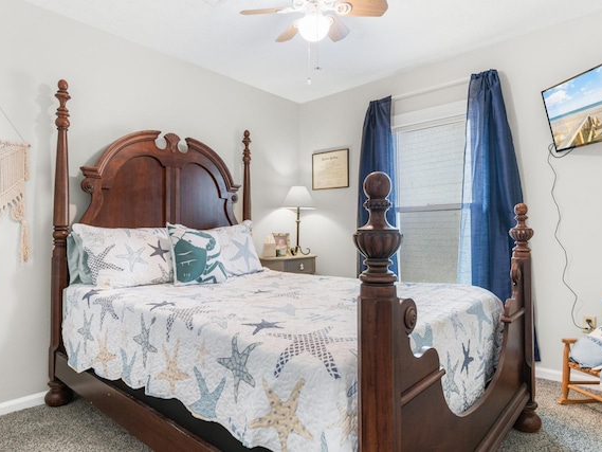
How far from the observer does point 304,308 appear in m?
1.67

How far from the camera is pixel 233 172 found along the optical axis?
3.58 m

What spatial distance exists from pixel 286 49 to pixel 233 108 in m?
0.83

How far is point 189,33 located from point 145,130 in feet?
2.57

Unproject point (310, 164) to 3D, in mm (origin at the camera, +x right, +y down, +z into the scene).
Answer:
(104, -681, 4205)

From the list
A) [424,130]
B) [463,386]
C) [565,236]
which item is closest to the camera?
[463,386]

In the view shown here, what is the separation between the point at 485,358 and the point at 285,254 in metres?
2.32

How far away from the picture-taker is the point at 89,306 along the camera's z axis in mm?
2020

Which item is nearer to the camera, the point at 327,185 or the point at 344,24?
the point at 344,24

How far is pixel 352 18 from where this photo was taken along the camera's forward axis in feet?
8.44

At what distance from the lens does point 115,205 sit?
2.61m

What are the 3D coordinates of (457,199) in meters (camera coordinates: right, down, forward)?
(1.34, -0.23, 3.26)

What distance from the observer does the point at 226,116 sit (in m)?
3.53

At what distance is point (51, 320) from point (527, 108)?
3.59m

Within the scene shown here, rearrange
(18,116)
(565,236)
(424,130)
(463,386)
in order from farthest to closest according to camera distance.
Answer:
1. (424,130)
2. (565,236)
3. (18,116)
4. (463,386)

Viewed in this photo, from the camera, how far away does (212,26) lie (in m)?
2.68

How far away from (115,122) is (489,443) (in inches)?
115

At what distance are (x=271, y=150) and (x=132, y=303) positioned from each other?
253 cm

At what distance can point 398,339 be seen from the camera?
0.98 m

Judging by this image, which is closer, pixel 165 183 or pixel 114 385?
pixel 114 385

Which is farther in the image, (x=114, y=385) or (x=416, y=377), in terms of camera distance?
(x=114, y=385)

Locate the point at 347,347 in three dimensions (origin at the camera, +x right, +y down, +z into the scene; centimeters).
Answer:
(13, 35, 110)

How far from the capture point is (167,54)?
3075 millimetres
